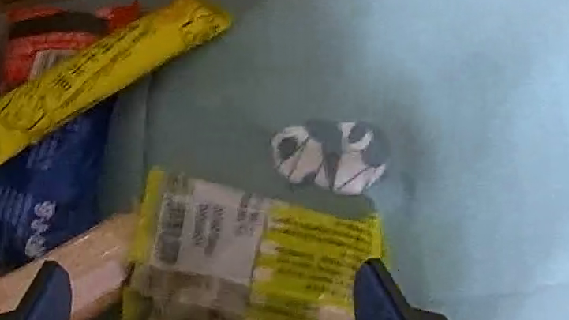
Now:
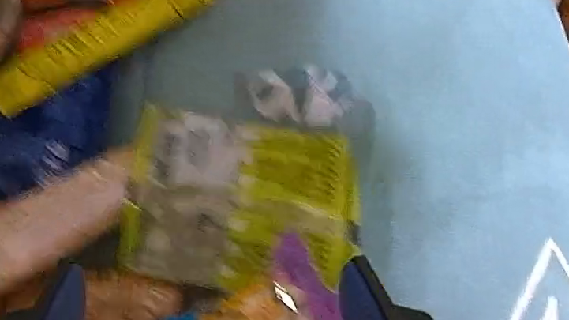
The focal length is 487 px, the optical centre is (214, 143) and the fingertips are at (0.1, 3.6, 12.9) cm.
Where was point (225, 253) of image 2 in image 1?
out of view
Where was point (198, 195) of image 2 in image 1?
[207, 286]
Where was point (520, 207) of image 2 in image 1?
[561, 304]
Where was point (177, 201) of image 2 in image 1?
[183, 291]
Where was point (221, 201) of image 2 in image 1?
[234, 296]
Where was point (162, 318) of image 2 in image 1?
out of view
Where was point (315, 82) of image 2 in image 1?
[346, 138]
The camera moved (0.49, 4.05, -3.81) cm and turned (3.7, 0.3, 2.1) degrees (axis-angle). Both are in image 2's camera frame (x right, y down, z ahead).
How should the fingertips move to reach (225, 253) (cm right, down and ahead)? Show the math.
Same point in image 1: out of view, so can't triangulate
Depth ≈ 19.3 cm
Right of the camera = (x - centre x) * depth / focal length = (225 - 214) * 19.3 / 487 = 0.4 cm
Down from the camera = (y - centre y) * depth / focal length = (253 - 143) * 19.3 / 487 = 4.4 cm
From the fingertips = (right, down, depth) - fingertips = (0.4, 4.4, 19.3) - (0.1, 3.6, 12.9) = (0.3, 0.8, 6.4) cm
Would closing now pinch that exact spot? no
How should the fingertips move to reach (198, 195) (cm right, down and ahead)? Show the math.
Same point in image 1: (207, 286)
Lens distortion: small
Without the rotation = (207, 286) rotated by (-3.7, -0.3, -2.1) degrees = (210, 321)
Parallax in y = 321 - 195 = 126 px
Pixels from centre = 321 - 143 = 178 px
Depth = (focal length * move down - pixels from centre * move ahead) / parallax = (487 * 4.05 - 178 * (-3.81)) / 126 = (1972.35 - (-678.18)) / 126 = 2650.53 / 126 = 21.0 cm
Right of the camera = (x - centre x) * depth / focal length = (198 - 214) * 21.0 / 487 = -0.7 cm
Down from the camera = (y - centre y) * depth / focal length = (195 - 143) * 21.0 / 487 = 2.2 cm
From the fingertips = (right, down, depth) - fingertips = (-0.7, 2.2, 21.0) - (0.1, 3.6, 12.9) = (-0.8, -1.4, 8.1) cm
Would closing now pinch that exact spot? no
